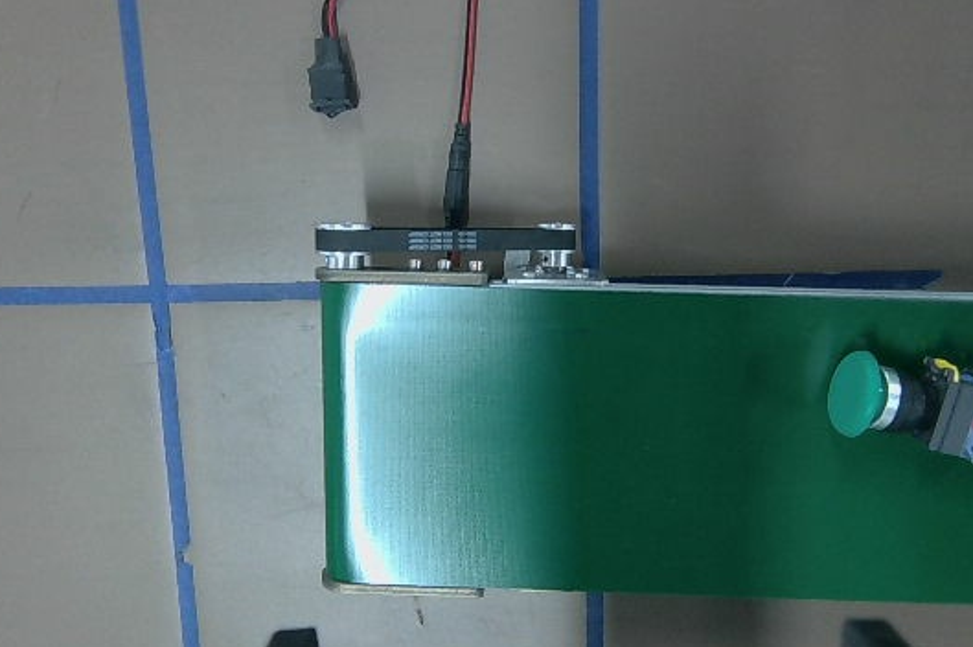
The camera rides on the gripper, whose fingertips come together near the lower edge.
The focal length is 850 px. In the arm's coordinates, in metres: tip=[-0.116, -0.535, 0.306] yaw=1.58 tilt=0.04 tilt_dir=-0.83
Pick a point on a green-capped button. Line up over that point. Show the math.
Green-capped button: at (859, 381)
Going straight down, the gripper lands at: (552, 387)
Offset right in the image ≈ 0.136 m
Offset up in the image ≈ 0.004 m
Image right, in the arm's axes = (cos(yaw), sin(yaw)) = (cos(1.58), sin(1.58)) = (-0.009, 1.000)
Image up, in the arm's axes = (-sin(yaw), cos(yaw)) = (-1.000, -0.009)
Move = offset right * image right + offset up * image up = 0.136 * (-0.009, 1.000) + 0.004 * (-1.000, -0.009) = (-0.005, 0.136) m
Goal = tip + move = (-0.116, -0.535) + (-0.005, 0.136) = (-0.121, -0.399) m
Distance to move = sqrt((-0.005)^2 + 0.136^2) = 0.136 m
Lined up before moving (within 0.02 m)? 0.136 >= 0.02, so no
